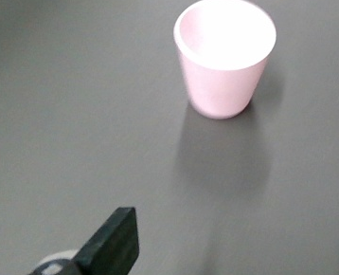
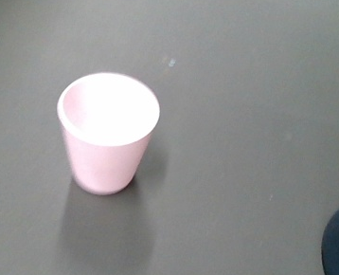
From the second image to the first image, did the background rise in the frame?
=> yes
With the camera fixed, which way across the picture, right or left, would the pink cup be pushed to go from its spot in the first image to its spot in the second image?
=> left
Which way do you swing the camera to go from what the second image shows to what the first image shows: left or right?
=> left
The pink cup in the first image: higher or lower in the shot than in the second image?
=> higher
